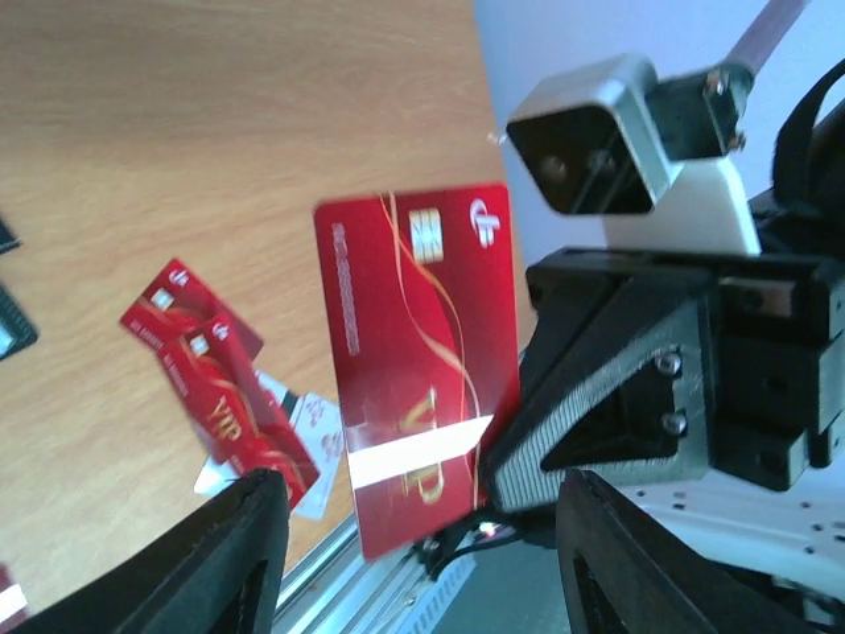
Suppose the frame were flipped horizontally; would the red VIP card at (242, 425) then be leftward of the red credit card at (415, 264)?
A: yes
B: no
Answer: B
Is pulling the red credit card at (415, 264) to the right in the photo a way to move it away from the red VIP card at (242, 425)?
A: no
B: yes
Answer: B
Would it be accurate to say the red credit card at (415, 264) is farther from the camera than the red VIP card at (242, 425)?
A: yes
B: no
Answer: B
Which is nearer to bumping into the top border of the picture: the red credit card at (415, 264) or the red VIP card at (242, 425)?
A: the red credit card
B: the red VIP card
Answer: A
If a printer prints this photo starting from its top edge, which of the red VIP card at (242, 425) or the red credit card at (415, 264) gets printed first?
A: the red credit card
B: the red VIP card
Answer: A
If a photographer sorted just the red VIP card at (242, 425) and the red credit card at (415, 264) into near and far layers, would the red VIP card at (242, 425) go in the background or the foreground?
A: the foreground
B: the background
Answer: B
